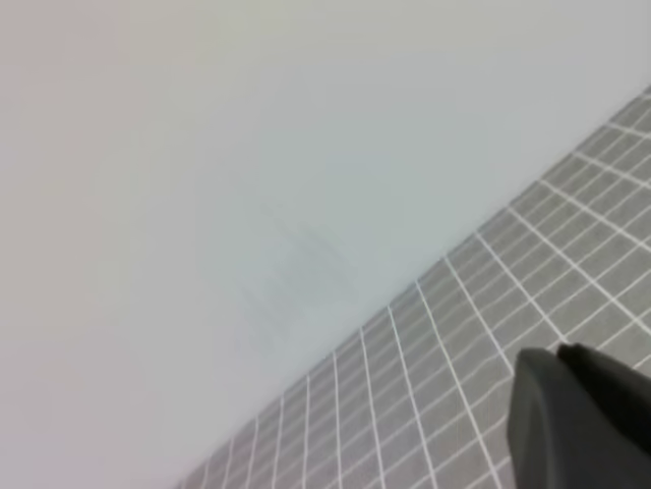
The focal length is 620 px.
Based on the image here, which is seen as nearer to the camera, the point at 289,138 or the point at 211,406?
the point at 289,138

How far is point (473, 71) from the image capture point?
65.2 cm

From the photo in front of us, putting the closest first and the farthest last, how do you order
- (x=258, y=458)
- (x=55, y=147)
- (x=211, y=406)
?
(x=55, y=147)
(x=258, y=458)
(x=211, y=406)

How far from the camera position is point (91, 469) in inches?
31.54

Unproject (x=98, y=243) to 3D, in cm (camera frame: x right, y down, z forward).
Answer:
(-24.0, -2.1, 68.9)

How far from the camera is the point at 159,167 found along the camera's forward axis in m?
0.662

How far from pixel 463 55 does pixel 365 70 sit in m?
0.103

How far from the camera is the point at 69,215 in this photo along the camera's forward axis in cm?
67.4

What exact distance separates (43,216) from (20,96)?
126mm

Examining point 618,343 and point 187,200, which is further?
point 187,200

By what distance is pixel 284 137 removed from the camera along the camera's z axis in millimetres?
660

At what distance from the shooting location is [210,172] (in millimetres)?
669

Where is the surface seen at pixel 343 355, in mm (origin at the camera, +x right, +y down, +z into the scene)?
(35, 112, 747)

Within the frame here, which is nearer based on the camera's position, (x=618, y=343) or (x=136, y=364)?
(x=618, y=343)

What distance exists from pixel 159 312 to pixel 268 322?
5.05 inches

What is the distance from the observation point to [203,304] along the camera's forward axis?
729 mm

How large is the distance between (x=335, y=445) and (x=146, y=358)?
0.274 meters

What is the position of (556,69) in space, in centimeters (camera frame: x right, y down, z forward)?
(25.6, -20.4, 66.0)

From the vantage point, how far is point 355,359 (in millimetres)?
713

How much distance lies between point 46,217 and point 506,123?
50.8cm

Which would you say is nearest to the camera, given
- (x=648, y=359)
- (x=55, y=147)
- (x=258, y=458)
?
(x=648, y=359)

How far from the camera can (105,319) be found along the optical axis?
2.380ft

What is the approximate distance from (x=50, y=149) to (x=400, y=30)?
37.9cm
